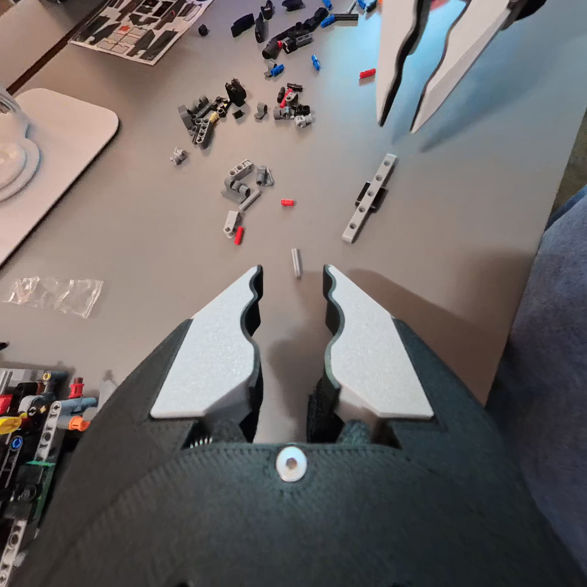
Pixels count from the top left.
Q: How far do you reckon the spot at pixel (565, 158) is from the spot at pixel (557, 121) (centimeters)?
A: approx. 3.8 centimeters
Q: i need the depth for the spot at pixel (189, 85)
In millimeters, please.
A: approx. 272 millimeters
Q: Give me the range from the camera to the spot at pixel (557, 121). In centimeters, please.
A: approx. 20.0 centimeters
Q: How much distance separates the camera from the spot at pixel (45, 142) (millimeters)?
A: approx. 266 millimeters
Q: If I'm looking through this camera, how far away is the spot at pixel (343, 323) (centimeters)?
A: approx. 9.1 centimeters
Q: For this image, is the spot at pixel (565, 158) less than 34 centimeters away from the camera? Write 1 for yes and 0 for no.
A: 1
